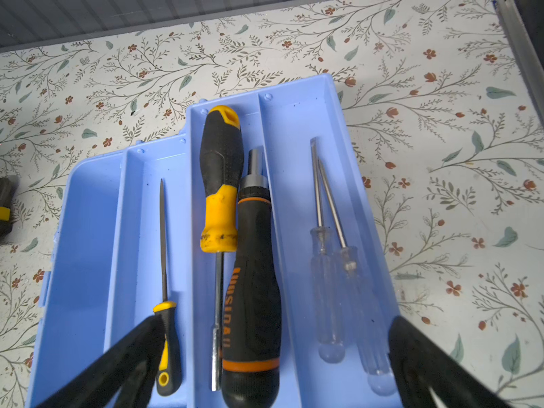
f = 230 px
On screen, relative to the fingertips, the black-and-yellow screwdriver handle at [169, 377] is lower.
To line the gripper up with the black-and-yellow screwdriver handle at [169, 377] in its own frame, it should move 7.7 cm to the left and 9.9 cm down.
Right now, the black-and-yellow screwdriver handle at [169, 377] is 13.0 cm from the gripper tips.
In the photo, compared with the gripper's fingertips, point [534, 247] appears higher.
